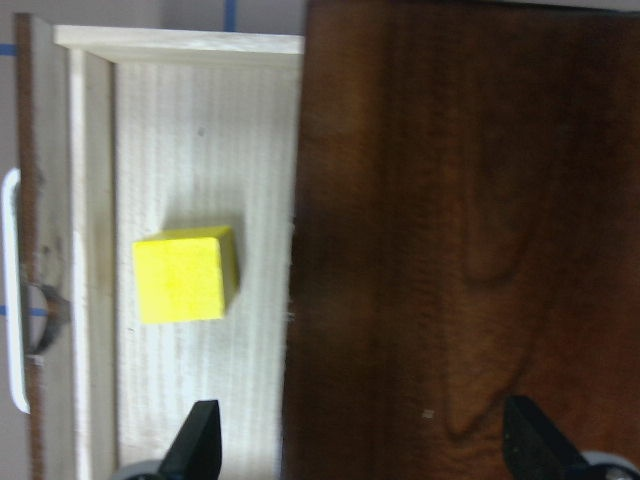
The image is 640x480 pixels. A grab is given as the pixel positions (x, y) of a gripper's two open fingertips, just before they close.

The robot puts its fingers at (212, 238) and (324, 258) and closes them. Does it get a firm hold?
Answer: No

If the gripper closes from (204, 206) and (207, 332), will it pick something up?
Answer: Yes

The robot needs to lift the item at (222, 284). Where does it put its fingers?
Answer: [[132, 263], [248, 283]]

